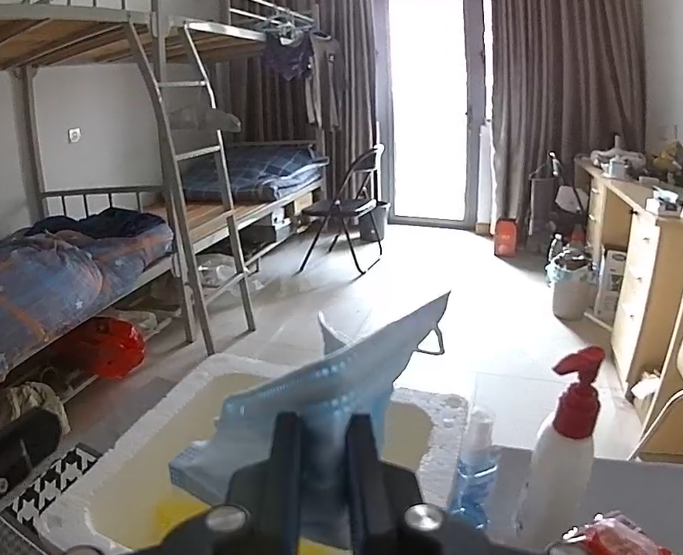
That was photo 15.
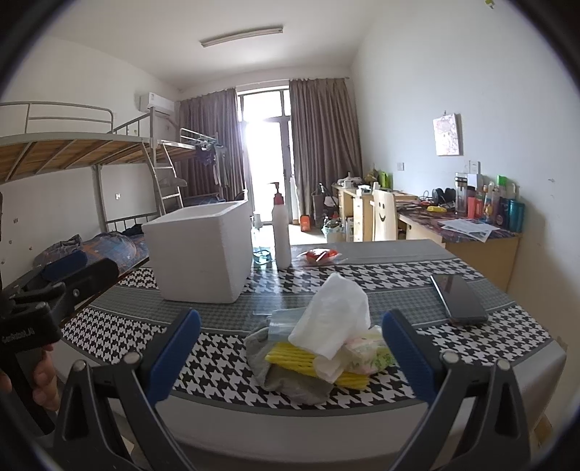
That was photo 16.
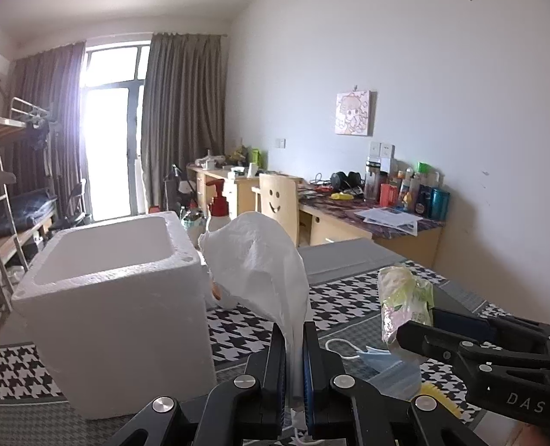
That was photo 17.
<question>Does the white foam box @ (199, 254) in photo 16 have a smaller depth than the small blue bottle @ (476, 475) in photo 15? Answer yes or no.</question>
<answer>No.</answer>
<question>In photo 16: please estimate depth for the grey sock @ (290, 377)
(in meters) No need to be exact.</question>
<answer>0.2</answer>
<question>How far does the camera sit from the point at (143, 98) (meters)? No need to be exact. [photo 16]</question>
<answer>2.3</answer>
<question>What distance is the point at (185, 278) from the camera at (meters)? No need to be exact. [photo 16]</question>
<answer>0.4</answer>
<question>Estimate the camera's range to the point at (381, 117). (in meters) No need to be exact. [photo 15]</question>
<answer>3.7</answer>
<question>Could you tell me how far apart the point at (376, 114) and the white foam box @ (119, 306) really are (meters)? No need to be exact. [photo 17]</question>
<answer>1.6</answer>
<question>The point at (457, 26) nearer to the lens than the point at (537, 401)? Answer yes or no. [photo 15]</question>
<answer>No.</answer>
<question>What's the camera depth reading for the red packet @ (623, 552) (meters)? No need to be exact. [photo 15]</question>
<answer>0.3</answer>
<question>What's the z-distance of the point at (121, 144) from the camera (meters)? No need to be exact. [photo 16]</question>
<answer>1.4</answer>
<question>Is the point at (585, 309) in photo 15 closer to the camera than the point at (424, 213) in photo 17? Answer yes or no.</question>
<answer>No.</answer>
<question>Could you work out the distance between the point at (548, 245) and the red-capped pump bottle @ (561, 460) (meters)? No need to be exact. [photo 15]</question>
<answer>3.1</answer>
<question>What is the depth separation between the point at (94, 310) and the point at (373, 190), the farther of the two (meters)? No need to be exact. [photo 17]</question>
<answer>1.2</answer>
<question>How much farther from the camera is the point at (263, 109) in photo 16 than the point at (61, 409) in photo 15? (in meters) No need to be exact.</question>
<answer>2.1</answer>
